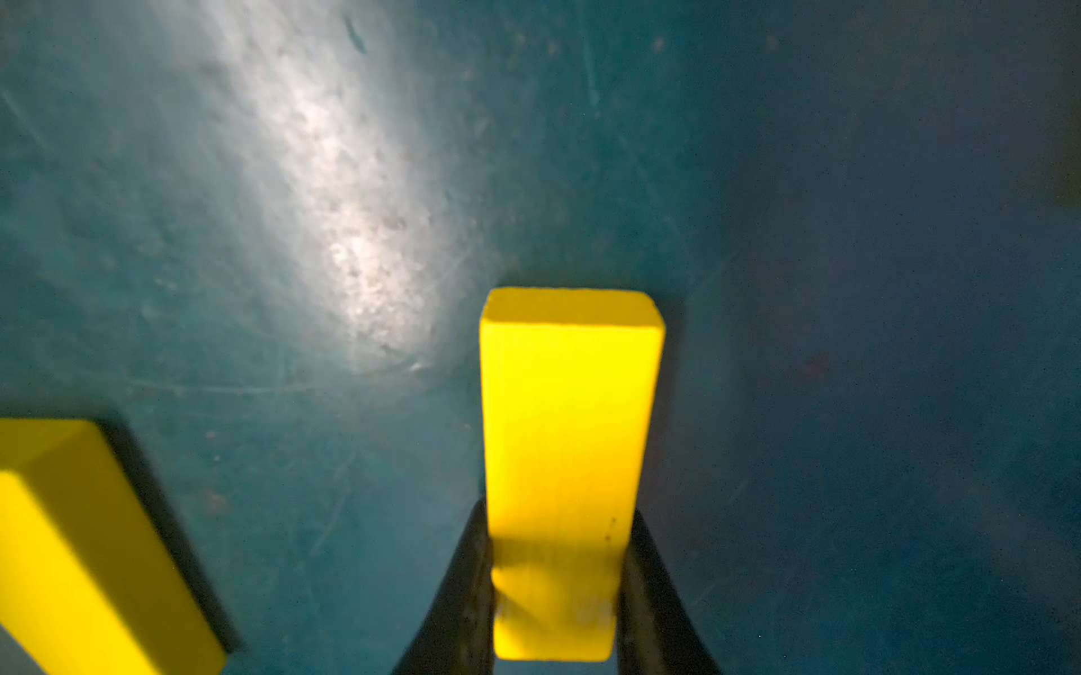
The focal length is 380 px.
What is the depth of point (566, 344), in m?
0.06
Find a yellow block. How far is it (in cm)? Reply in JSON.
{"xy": [568, 345], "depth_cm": 6.4}
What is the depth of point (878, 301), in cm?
7.4
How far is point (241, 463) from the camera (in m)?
0.09
